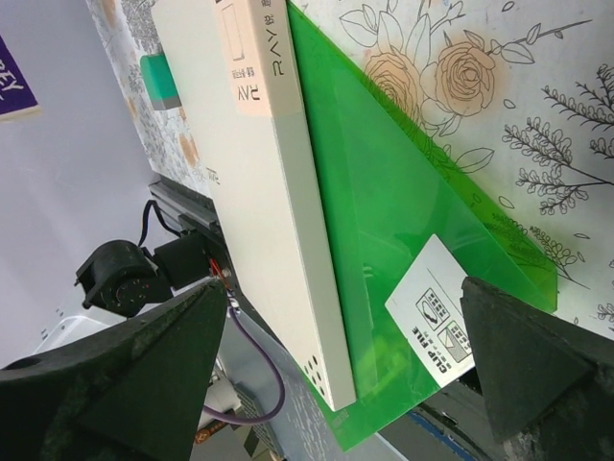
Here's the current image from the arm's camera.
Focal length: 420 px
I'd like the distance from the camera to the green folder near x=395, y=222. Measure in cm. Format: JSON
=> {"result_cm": 20.1}
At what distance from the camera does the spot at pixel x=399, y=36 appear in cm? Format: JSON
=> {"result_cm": 16.4}
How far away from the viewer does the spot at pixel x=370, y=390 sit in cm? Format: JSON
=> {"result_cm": 28.3}
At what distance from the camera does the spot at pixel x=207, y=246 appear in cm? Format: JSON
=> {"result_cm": 55.7}
